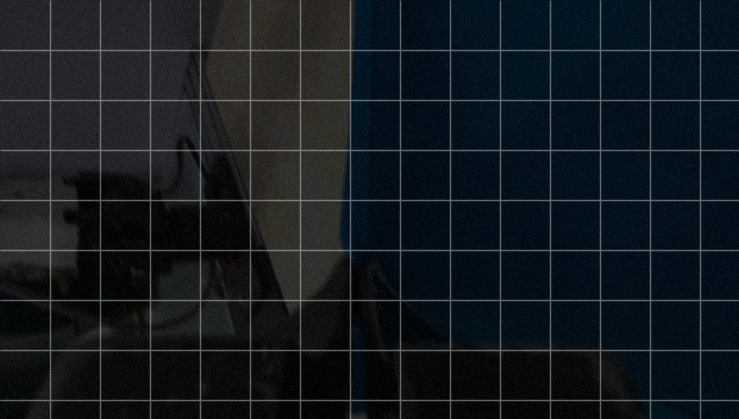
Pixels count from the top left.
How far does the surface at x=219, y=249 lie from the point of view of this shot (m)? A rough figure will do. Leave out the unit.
0.40
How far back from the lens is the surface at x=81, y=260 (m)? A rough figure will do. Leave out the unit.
0.32
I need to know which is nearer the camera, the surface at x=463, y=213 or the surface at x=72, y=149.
surface at x=463, y=213
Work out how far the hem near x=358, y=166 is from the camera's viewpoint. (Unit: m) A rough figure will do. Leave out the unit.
0.15
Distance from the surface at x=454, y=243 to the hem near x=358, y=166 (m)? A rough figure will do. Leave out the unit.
0.05
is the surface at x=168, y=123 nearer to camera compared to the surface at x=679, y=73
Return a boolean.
False
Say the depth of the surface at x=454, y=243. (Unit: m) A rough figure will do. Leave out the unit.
0.16
